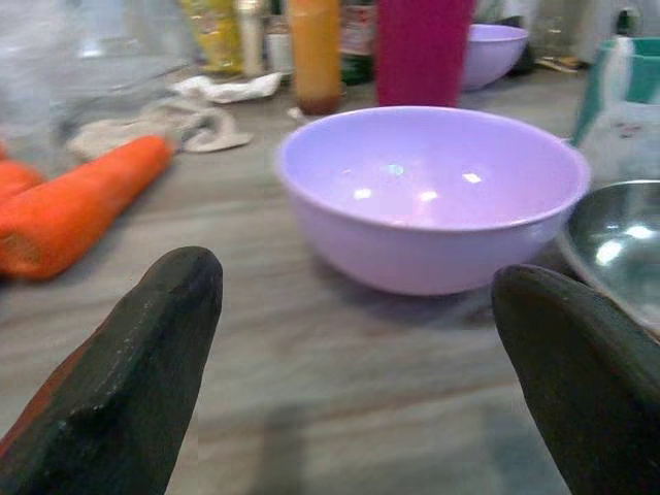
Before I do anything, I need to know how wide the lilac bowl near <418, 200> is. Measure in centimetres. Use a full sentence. A gripper closing on the lilac bowl near <418, 200> needs an opening of about 11.0 centimetres.
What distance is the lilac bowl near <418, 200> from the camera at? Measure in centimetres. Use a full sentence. Seen from the camera, the lilac bowl near <418, 200> lies at a depth of 24.6 centimetres.
